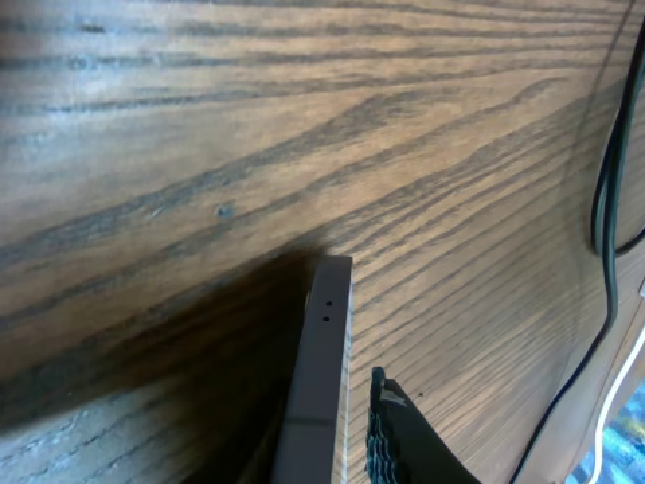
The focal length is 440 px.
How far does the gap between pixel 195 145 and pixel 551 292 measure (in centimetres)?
21.3

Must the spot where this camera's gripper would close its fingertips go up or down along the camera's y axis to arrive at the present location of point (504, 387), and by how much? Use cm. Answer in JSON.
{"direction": "down", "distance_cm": 4.8}

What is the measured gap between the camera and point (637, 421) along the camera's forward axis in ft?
2.699

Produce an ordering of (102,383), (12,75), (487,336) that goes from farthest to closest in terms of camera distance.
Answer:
(487,336) > (102,383) > (12,75)

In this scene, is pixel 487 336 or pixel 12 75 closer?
pixel 12 75

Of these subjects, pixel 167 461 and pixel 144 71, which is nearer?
pixel 144 71

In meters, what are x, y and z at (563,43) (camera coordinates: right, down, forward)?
(0.078, -0.064, 0.137)

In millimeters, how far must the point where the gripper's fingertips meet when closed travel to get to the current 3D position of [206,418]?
31

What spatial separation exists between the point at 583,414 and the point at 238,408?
19.28 inches

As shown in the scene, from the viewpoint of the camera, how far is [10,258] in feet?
0.210

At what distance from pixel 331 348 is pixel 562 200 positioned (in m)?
0.159

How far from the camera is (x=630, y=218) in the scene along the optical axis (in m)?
0.272

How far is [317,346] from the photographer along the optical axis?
72 millimetres

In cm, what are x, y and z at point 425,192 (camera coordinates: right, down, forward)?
(2.9, -1.4, 12.0)

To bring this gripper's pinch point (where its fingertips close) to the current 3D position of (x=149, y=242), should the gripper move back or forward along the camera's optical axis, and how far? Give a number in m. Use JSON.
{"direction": "back", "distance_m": 0.019}

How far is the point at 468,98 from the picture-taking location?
0.116 meters

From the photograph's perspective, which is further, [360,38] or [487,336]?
[487,336]

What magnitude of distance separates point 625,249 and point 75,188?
0.327 m

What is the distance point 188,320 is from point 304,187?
0.036 metres

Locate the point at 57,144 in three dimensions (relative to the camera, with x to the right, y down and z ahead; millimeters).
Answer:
(-37, -14, 62)

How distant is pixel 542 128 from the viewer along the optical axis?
0.149 m

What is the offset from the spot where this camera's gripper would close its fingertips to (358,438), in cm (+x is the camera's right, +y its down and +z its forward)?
(0.9, 3.4, 5.5)

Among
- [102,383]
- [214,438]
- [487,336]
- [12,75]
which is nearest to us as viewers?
[12,75]

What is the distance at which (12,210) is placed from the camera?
0.204ft

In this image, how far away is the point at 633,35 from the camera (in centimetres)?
16.7

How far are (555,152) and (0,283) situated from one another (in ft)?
0.569

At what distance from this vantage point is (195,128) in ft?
0.241
